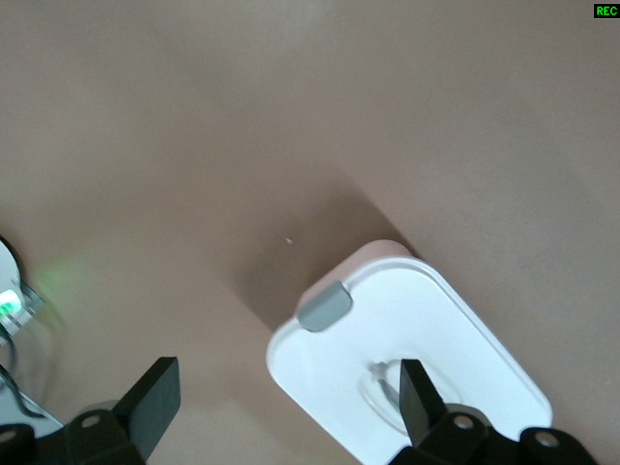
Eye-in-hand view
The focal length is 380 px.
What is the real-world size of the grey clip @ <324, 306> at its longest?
6.7cm
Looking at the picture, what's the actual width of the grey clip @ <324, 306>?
3.7cm
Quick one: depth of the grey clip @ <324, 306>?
41.0cm
